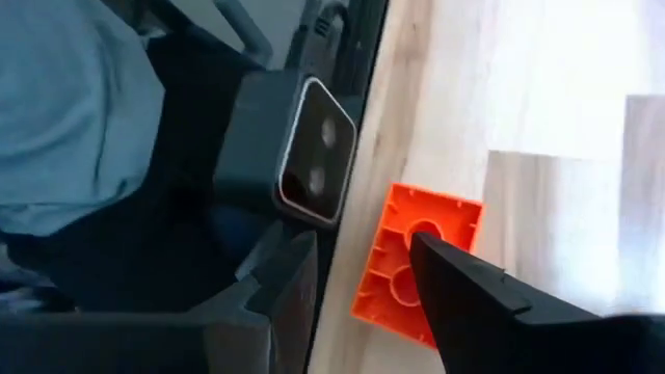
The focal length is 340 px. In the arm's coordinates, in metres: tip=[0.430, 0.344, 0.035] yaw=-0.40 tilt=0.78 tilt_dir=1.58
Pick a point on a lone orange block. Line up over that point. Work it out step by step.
Lone orange block: at (391, 256)
Going straight down, the gripper lands at: (371, 248)
Gap right in the image ~ 0.007 m
Gap up in the image ~ -0.003 m
Image right, in the arm's axes = (cos(yaw), sin(yaw)) = (cos(-0.40), sin(-0.40)) = (0.921, -0.389)
Image up, in the arm's axes = (-sin(yaw), cos(yaw)) = (0.389, 0.921)
Move = gap right * image right + gap up * image up = 0.007 * (0.921, -0.389) + (-0.003) * (0.389, 0.921) = (0.005, -0.005) m
New position = tip + move = (0.430, 0.344) + (0.005, -0.005) = (0.435, 0.339) m
Length of the move = sqrt(0.005**2 + (-0.005)**2) = 0.007 m
Lined up to begin with (within 0.02 m)? 0.007 < 0.02, so yes
